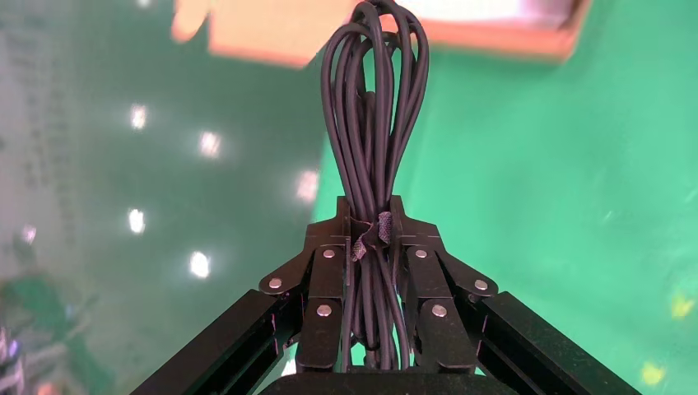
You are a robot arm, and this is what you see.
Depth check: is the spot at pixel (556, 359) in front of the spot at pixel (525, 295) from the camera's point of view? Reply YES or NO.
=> YES
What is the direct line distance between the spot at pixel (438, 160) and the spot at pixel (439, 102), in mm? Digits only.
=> 52
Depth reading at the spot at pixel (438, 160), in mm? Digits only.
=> 331
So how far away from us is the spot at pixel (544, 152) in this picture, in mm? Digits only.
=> 285
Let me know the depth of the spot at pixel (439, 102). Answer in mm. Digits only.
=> 320
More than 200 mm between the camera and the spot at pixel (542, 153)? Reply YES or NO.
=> YES
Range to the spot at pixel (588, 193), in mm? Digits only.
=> 276
